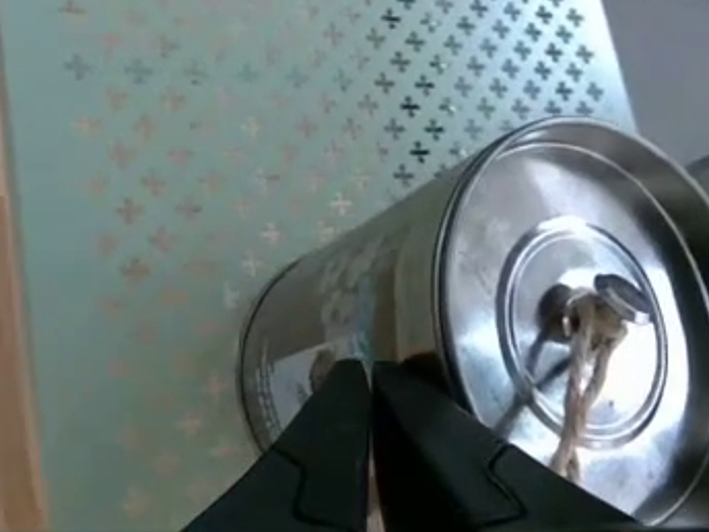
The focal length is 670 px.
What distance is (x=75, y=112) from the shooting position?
171 millimetres

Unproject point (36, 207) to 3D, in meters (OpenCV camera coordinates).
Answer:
(-0.078, -0.014, 0.160)

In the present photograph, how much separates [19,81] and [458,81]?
141 mm

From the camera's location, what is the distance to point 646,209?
0.151 m

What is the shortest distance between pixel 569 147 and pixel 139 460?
0.396 feet

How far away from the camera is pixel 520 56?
25.4 cm

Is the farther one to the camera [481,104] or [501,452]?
[481,104]

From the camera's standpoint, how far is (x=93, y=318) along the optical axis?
0.527ft

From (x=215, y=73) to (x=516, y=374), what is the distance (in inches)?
4.93

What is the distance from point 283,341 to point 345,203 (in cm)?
5.8

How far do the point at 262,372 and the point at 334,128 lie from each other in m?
0.082

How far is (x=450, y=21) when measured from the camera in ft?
0.795

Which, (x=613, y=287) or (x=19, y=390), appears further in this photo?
(x=19, y=390)

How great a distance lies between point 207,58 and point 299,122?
32mm

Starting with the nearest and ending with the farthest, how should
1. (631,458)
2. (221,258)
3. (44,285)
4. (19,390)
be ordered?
(631,458) → (44,285) → (221,258) → (19,390)

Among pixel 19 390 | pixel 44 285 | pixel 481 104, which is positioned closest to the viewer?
pixel 44 285

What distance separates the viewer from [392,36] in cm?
22.8

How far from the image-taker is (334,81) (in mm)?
212

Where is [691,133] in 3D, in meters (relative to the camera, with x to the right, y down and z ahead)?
(0.978, -0.386, 2.004)

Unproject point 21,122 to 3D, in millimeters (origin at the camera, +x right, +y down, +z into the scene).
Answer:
(-83, -36, 164)

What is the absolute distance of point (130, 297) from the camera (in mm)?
166

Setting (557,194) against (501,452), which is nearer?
(501,452)

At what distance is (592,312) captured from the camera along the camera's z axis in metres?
0.129
